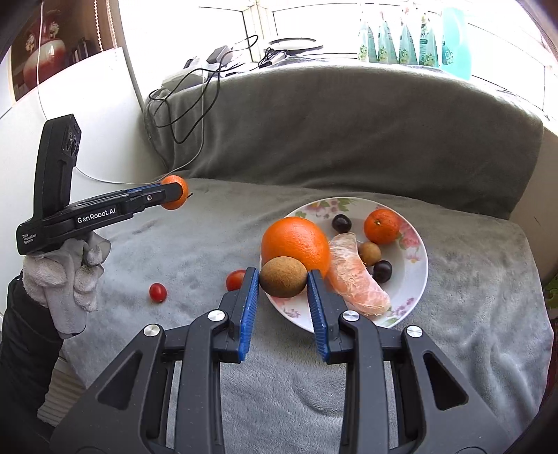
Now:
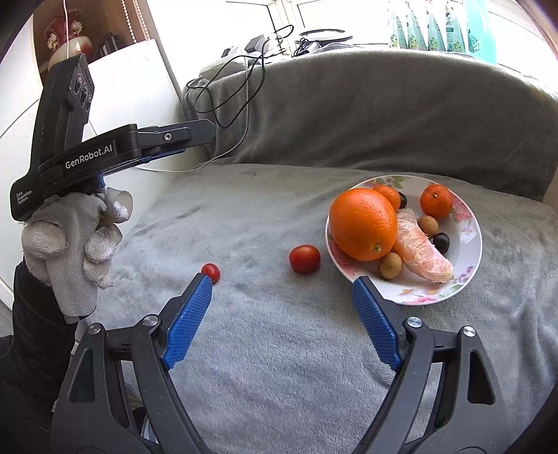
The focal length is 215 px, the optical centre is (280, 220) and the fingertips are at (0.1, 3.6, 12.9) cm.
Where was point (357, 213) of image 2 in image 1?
[284, 247]
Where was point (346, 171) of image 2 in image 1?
[295, 190]
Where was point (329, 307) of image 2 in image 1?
[263, 332]
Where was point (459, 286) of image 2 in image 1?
[396, 320]
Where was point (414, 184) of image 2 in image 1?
[361, 207]
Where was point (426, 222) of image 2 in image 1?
[367, 249]
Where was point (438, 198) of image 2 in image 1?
[381, 225]
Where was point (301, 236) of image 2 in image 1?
[242, 259]
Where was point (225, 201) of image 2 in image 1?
[177, 218]
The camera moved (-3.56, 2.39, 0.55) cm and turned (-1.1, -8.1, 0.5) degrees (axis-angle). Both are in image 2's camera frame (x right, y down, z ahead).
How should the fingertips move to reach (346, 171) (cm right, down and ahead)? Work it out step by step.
Match in image 1: (295, 190)
Lens distortion: too large to triangulate
Estimated depth ≈ 33.1 cm
Right of the camera ≈ 10.8 cm
Down from the camera ≈ -8.0 cm
Offset = (right, down, depth) − fingertips = (10.8, -8.0, 33.1) − (0.1, 3.6, 12.9) = (10.7, -11.6, 20.2) cm
If I closed now, would that point be between the fingertips? no
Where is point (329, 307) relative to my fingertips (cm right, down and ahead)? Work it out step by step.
Match in image 1: (263, 332)
Lens distortion: too large to triangulate
Estimated depth ≈ 18.7 cm
Right of the camera ≈ 4.6 cm
Down from the camera ≈ 8.1 cm
Offset = (right, down, depth) − fingertips = (4.6, 8.1, 18.7) − (0.1, 3.6, 12.9) = (4.5, 4.5, 5.8) cm
If I closed now, would that point be between the fingertips? no
